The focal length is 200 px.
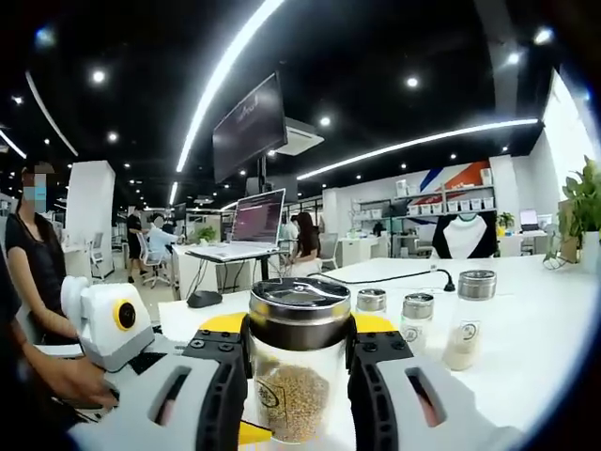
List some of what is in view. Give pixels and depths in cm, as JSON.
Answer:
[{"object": "laptop", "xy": [249, 225], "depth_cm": 87.9}, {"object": "bottle", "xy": [293, 395], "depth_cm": 7.4}]

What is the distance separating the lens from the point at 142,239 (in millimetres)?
2917

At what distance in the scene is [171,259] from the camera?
9.505 feet

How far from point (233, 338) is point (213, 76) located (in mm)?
2263

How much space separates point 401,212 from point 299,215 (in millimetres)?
2187

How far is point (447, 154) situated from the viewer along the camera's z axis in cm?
388.8

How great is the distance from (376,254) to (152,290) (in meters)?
4.271

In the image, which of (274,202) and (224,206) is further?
(224,206)

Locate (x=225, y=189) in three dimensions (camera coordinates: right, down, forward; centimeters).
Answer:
(-209.4, -103.6, 536.1)

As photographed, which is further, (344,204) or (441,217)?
(344,204)

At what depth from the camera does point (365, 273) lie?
756 millimetres

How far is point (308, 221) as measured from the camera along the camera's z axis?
2.500 m

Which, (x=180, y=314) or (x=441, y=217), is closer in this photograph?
(x=180, y=314)

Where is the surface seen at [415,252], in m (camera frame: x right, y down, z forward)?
(2.774, 0.639, 4.111)

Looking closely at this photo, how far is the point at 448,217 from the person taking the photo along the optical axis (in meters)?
1.016

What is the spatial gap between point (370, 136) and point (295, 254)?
2929 mm

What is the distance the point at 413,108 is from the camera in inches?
99.85

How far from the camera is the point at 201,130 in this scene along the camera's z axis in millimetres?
3060
